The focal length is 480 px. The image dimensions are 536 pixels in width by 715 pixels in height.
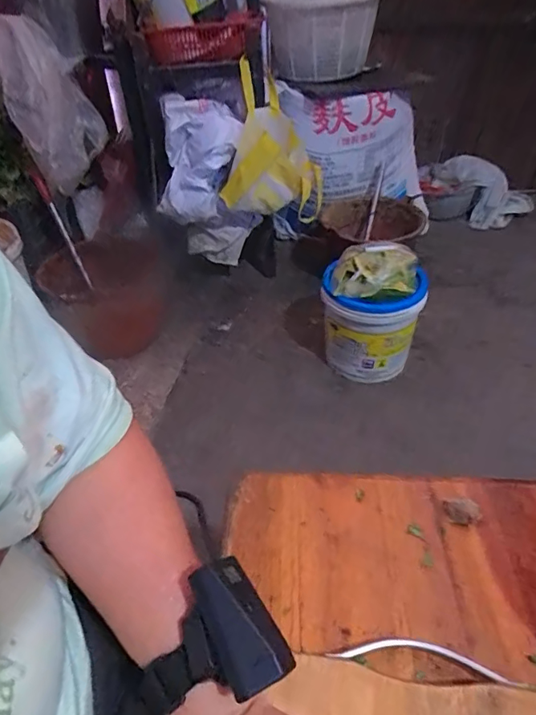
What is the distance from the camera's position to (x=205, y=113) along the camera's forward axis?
1.16 meters

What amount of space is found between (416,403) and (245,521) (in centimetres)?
80.4

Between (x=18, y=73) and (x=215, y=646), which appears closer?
(x=215, y=646)

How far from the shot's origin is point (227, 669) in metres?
0.26

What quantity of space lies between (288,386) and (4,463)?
1.05 m

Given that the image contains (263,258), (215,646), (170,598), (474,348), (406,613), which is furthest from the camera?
(263,258)

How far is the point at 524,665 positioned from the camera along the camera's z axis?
33.9cm

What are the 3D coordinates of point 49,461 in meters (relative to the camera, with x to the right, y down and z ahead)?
(-0.127, 0.060, 0.277)

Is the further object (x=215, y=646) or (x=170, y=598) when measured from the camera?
(x=170, y=598)

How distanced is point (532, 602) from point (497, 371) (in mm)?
985

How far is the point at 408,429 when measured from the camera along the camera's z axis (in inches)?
44.12

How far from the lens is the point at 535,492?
0.44 meters

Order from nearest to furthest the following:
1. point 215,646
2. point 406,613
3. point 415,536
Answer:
point 215,646, point 406,613, point 415,536

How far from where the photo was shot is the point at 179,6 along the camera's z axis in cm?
101.4

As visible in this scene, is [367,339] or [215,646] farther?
[367,339]

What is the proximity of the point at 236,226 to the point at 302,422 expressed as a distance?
60.5 centimetres

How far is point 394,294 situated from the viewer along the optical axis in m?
1.09

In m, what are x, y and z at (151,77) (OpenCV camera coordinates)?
(-0.285, -0.684, 1.157)

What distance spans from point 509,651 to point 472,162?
193.9 cm

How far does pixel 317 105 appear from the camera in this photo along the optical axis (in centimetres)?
139.8

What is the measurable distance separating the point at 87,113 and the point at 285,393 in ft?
2.87

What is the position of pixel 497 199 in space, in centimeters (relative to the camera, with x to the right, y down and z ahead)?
(85.1, -58.8, 180.3)

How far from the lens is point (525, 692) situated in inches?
12.28
